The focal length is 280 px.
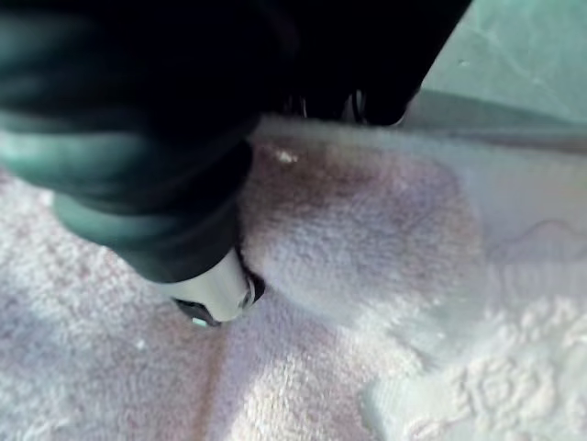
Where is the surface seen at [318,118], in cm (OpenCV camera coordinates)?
(1.0, -3.3, 8.3)

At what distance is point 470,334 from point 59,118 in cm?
15.9

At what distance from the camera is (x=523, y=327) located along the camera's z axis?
130 mm

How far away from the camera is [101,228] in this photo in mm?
65

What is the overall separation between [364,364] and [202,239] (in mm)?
90

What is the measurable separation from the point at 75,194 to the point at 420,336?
0.432ft

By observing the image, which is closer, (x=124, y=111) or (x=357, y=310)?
(x=124, y=111)

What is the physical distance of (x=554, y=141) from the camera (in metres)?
0.121

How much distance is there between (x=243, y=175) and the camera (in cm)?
7.6

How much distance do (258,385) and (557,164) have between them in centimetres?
16.0

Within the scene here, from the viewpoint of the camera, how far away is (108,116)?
0.045 metres

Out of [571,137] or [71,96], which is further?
[571,137]

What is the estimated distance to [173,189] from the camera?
60 mm

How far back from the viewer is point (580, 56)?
126 millimetres

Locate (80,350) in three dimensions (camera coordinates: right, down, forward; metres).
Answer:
(-0.072, 0.042, 0.098)

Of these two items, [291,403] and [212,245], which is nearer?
[212,245]

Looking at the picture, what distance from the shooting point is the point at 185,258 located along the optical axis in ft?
0.266

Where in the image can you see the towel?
[366,239]
